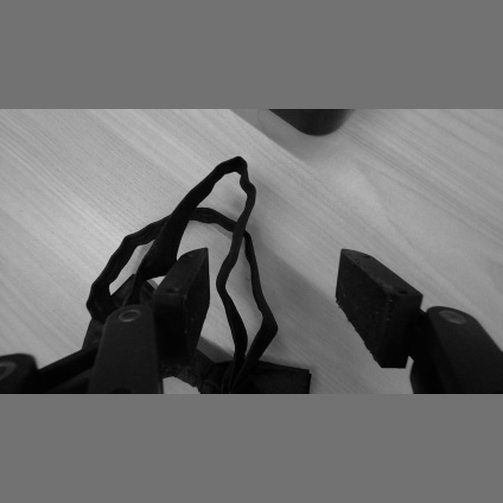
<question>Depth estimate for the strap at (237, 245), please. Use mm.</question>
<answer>About 147 millimeters.</answer>
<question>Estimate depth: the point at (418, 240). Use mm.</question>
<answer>About 141 millimeters.</answer>
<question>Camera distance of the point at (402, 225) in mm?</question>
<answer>About 142 millimeters.</answer>
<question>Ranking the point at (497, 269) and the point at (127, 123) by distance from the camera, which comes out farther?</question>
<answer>The point at (127, 123).</answer>
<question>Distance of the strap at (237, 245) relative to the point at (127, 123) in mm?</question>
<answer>About 105 millimeters.</answer>
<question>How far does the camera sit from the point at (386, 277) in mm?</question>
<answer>About 76 millimeters.</answer>
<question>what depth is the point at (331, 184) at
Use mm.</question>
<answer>About 147 millimeters.</answer>
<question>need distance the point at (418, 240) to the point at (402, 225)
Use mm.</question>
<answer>About 12 millimeters.</answer>
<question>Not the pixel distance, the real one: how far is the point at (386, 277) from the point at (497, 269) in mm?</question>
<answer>About 110 millimeters.</answer>
